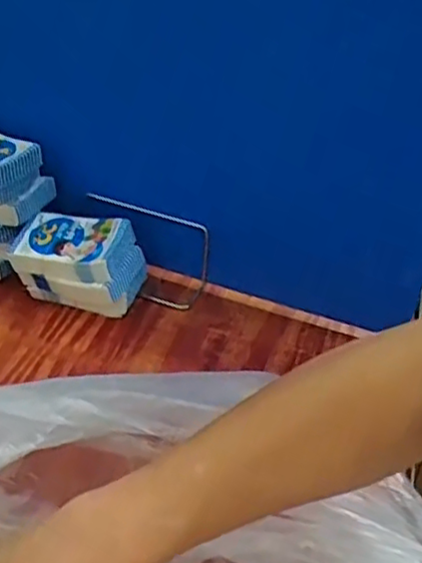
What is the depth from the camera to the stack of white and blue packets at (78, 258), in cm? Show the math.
Opposite edges: (9, 260), (146, 261)
Physical size across the line of sight ~ 14.0 cm
Size in pixels = sqrt((146 - 9)**2 + (261 - 260)**2) = 137 px
Focal length ~ 660 px
Depth = focal length * physical size / size in pixels = 660 * 14.0 / 137 = 67.4 cm
